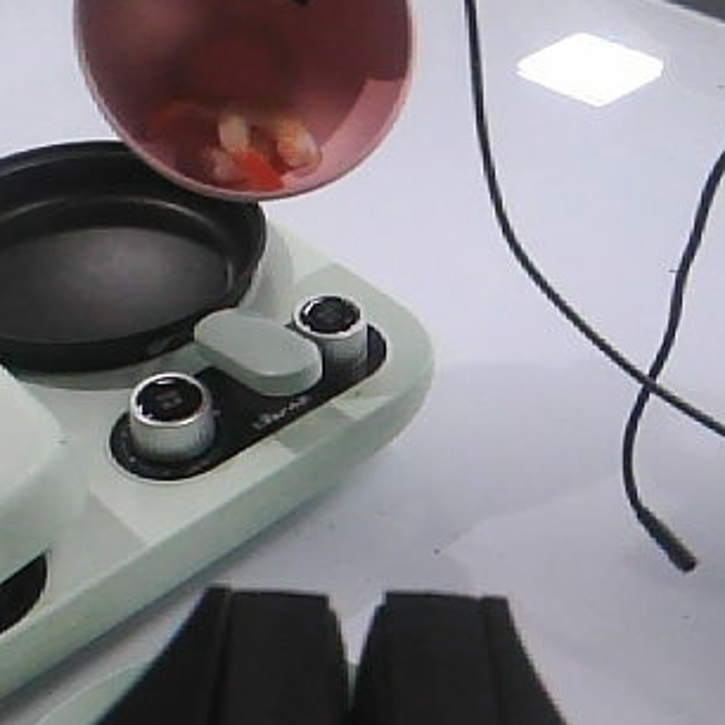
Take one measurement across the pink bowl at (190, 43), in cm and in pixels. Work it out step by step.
Real span ≈ 13.1 cm
Opposite edges: (79, 47), (411, 47)
Span in pixels = 411 - 79 = 332 px
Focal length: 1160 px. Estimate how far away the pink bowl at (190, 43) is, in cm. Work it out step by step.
Distance from the camera = focal length · real span / span in pixels = 1160 · 13.1 / 332 = 45.8 cm
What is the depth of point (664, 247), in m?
0.68
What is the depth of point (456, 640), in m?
0.10
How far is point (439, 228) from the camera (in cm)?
69.5
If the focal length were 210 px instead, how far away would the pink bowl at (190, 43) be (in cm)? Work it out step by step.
Distance from the camera = focal length · real span / span in pixels = 210 · 13.1 / 332 = 8.3 cm
